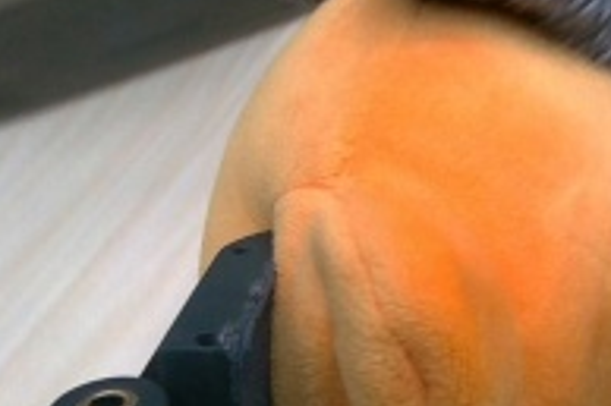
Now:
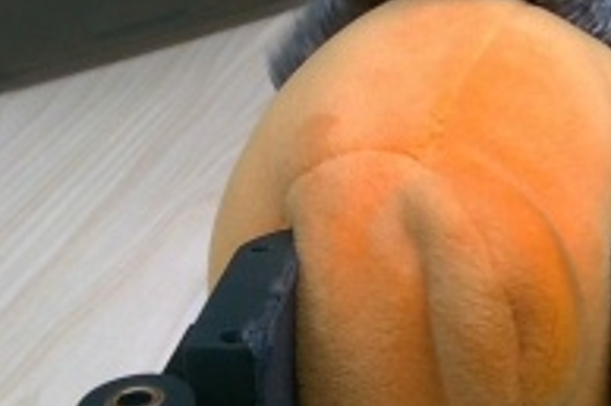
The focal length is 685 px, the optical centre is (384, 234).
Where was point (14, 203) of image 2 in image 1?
[29, 234]
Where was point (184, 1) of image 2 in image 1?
[195, 14]
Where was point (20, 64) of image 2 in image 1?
[34, 89]
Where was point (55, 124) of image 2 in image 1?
[69, 149]
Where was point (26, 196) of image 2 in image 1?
[41, 227]
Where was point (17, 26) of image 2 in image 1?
[28, 51]
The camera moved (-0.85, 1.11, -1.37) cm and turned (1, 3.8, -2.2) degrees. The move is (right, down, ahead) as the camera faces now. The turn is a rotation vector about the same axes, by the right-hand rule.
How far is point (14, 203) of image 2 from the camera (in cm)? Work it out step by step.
In image 1: (29, 234)
Lens distortion: small
With the camera's turn undone = (29, 234) rotated by (-1, -3.8, 2.2) degrees = (-31, 231)
Shift in x = -31 - 14 = -45 px
Pixels from centre = -31 - 384 = -415 px
Depth = (focal length * move right - pixels from centre * move ahead) / shift = (685 * (-0.85) - (-415) * (-1.37)) / (-45) = (-582.25 - 568.55) / (-45) = -1150.8 / (-45) = 25.6 cm
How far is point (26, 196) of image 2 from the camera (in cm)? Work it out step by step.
In image 1: (41, 227)
Lens distortion: small
With the camera's turn undone = (41, 227) rotated by (-1, -3.8, 2.2) degrees = (-17, 224)
Shift in x = -17 - 26 = -43 px
Pixels from centre = -17 - 384 = -401 px
Depth = (focal length * move right - pixels from centre * move ahead) / shift = (685 * (-0.85) - (-401) * (-1.37)) / (-43) = (-582.25 - 549.37) / (-43) = -1131.62 / (-43) = 26.3 cm
